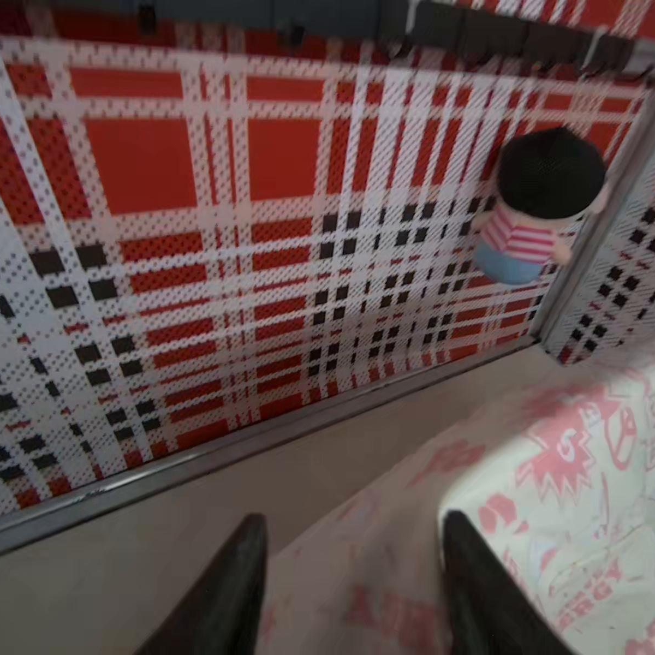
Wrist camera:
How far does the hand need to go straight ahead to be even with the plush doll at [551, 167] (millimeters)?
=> 365
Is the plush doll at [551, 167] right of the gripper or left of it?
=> right
